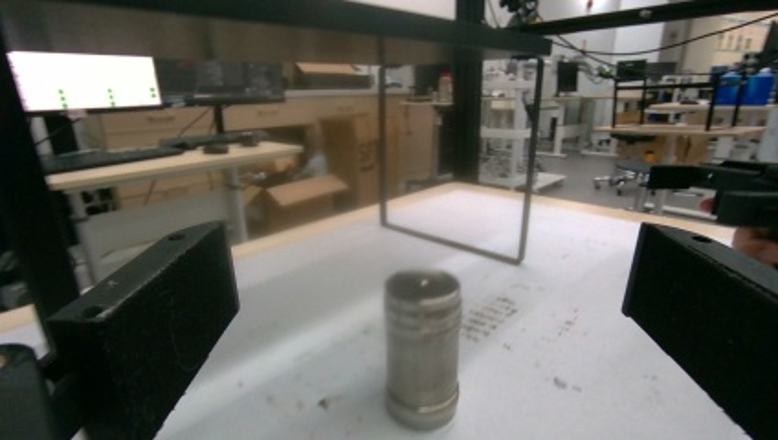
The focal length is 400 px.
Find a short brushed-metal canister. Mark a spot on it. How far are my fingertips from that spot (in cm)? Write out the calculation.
Where the fingertips would meet: at (423, 247), depth ≈ 11.4 cm
Short brushed-metal canister: at (422, 297), depth ≈ 19.4 cm
Ahead = object depth − fingertip depth = 19.4 − 11.4 = 8.0 cm
Right of the fingertips ≈ 0.7 cm
Down from the fingertips ≈ 3.0 cm
Distance = √(ahead² + right² + down²) = √(8.0² + 0.7² + 3.0²) = 8.6 cm
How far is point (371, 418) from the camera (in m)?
0.224
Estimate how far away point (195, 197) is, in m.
1.686
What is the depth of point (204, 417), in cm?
22.6
